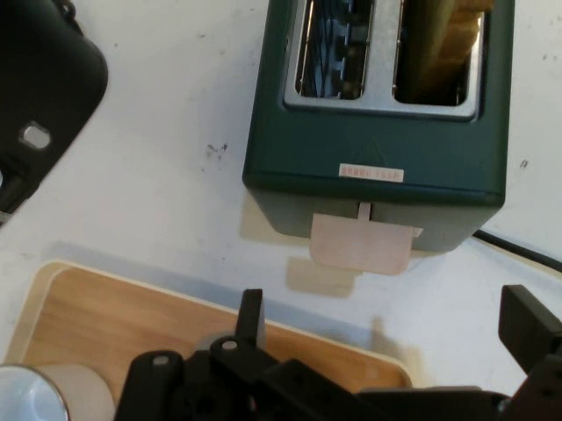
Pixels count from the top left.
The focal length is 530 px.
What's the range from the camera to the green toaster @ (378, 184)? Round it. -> Approximately 25 cm
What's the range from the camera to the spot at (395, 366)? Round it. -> Approximately 38 cm
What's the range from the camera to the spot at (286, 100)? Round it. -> Approximately 27 cm
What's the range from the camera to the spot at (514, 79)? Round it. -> Approximately 42 cm
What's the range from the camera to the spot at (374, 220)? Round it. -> Approximately 29 cm
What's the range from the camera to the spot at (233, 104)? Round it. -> Approximately 45 cm
